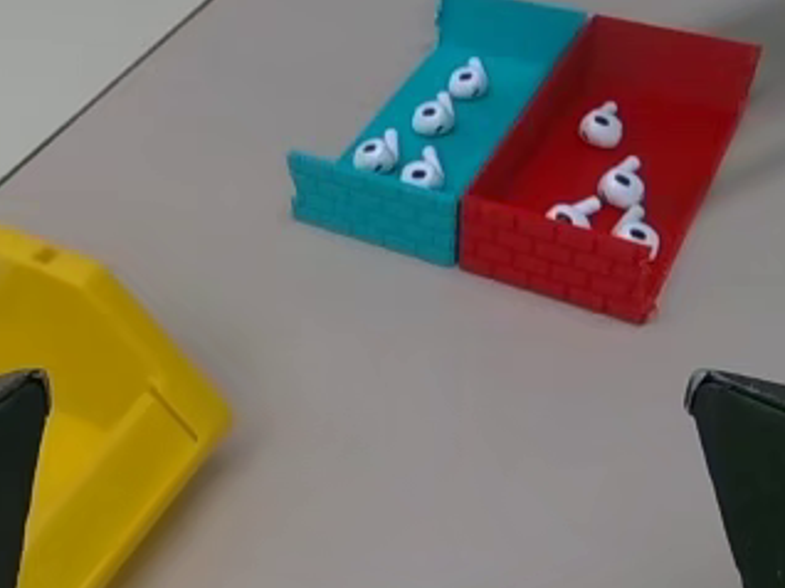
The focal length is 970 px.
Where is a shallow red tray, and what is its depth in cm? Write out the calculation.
Pixel: (675, 82)
Edges: (521, 116), (702, 199)
Size in pixels = sqrt((702 - 521)^2 + (199 - 116)^2) = 199 px
Real size: about 7.5 cm
Distance = focal length * real size / size in pixels = 970 * 7.5 / 199 = 36.6 cm
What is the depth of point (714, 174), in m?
0.37
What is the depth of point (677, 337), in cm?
31.8
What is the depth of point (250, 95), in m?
0.44
